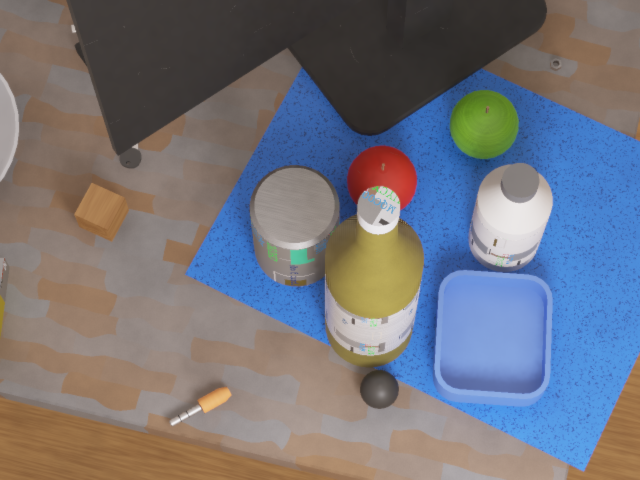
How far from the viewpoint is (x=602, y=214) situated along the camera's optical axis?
5.042ft

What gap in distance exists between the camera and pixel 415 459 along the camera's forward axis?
4.814 ft

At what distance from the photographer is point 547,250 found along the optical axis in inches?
60.09

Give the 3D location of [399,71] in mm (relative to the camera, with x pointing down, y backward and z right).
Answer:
(-153, -1571, 72)

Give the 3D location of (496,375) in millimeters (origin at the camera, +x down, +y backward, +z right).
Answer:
(116, -1487, 151)

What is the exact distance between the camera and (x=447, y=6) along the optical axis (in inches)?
61.41

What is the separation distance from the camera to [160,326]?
150.6cm

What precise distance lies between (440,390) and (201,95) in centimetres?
32.1

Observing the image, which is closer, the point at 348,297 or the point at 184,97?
the point at 348,297

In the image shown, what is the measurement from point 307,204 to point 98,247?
0.216 m

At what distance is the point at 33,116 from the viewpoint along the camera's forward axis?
157.0 cm

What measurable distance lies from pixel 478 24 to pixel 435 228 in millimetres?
199

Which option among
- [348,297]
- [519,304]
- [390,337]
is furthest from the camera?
[519,304]

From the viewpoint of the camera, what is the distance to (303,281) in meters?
1.499

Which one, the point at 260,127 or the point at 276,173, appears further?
the point at 260,127

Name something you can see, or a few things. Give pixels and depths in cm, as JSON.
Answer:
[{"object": "plug", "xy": [204, 404], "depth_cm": 147.0}, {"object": "can", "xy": [293, 223], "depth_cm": 141.9}]

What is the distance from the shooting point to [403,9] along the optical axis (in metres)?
1.509

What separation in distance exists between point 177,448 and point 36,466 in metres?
0.170
